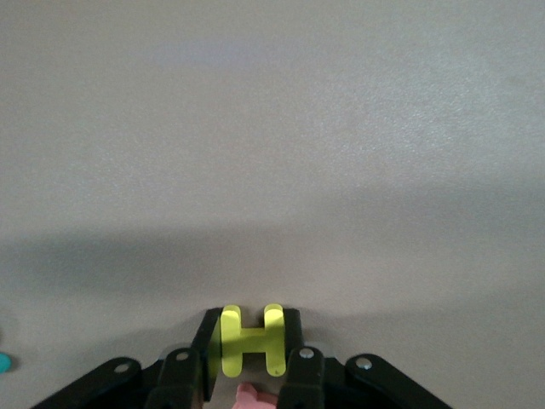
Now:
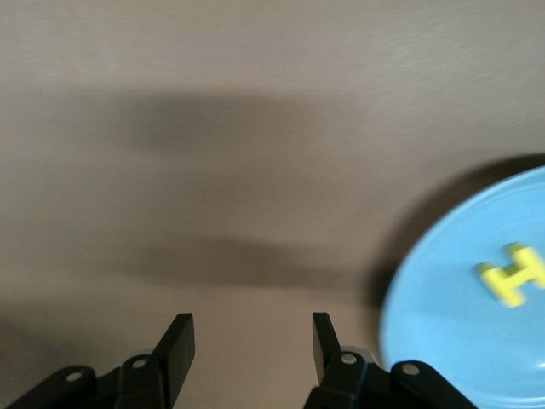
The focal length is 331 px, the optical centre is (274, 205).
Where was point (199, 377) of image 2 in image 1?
out of view
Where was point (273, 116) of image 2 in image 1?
out of view
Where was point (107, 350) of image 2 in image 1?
[505, 344]
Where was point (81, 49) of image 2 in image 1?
out of view
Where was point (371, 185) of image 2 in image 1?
out of view
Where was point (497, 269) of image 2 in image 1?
out of view
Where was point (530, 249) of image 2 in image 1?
out of view
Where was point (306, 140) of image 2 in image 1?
out of view
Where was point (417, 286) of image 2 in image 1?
out of view
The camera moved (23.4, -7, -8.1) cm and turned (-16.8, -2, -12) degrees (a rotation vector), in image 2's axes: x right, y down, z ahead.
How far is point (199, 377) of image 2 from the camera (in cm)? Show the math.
Same point in image 1: out of view, so can't triangulate
Depth ≈ 25.2 cm
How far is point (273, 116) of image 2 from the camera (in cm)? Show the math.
Same point in image 1: out of view, so can't triangulate
Depth ≈ 18.5 cm
